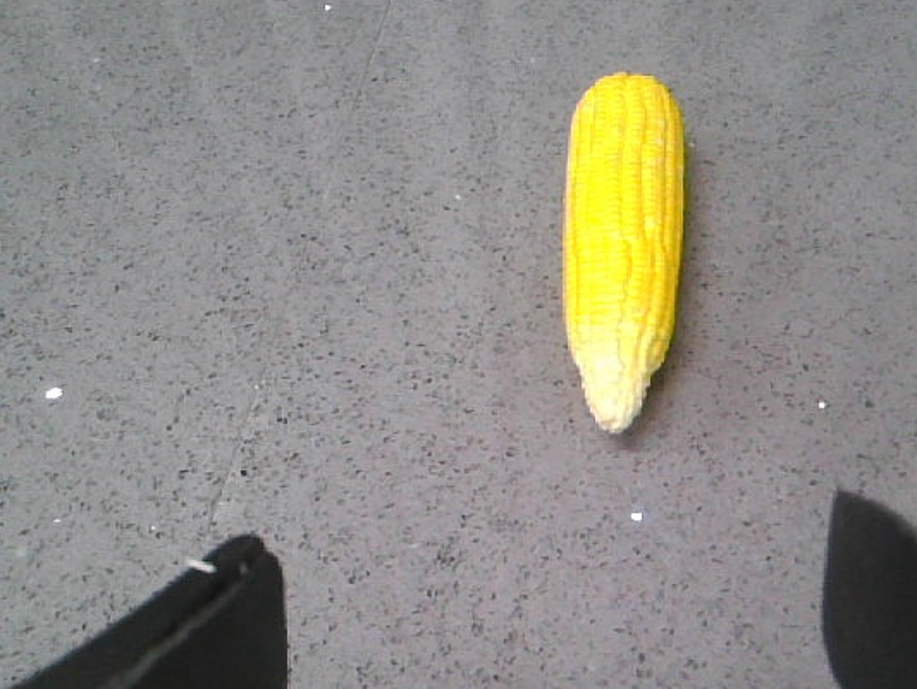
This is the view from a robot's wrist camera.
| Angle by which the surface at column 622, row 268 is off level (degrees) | 8° |
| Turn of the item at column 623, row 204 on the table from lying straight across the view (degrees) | 82° |
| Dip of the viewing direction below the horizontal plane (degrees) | 50° |
